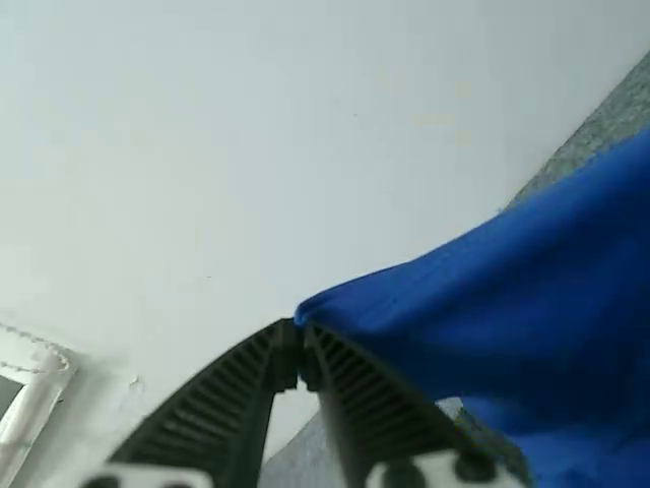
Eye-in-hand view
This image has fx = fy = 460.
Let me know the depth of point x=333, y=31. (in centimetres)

About 35.0cm.

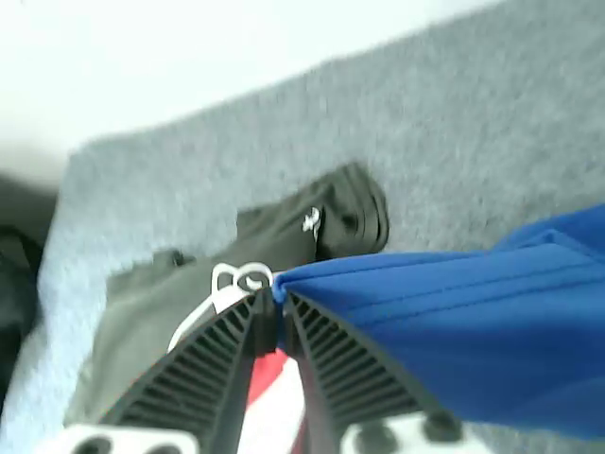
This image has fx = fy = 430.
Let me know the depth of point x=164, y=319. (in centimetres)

About 31.6cm.

